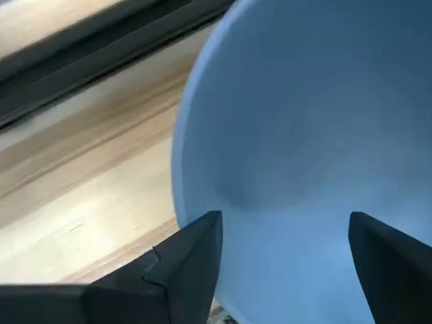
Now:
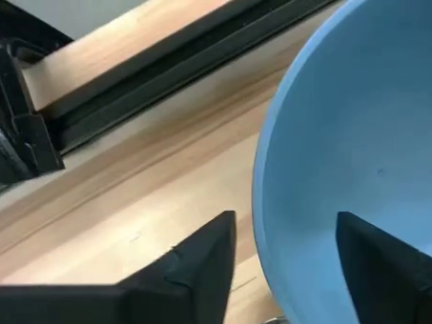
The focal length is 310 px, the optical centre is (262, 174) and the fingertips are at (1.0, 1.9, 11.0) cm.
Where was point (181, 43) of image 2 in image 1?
[118, 19]
